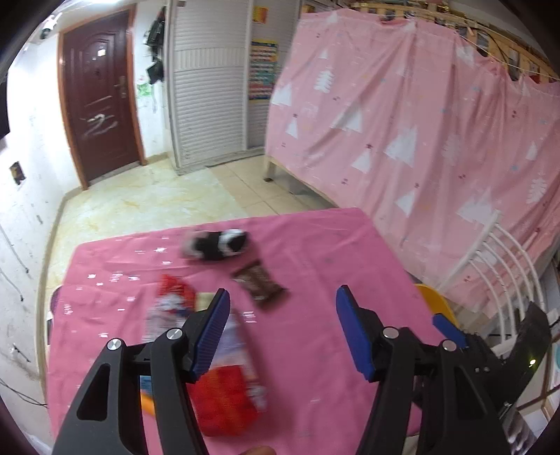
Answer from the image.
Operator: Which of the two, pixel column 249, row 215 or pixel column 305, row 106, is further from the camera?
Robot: pixel column 249, row 215
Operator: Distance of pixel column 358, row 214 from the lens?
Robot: 0.41 metres
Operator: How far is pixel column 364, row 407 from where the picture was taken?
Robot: 0.17 metres
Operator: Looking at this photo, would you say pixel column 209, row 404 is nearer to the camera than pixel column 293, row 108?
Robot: yes
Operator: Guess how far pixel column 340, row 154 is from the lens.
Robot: 1.21 metres
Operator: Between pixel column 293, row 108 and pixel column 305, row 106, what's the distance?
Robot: 0.11 metres
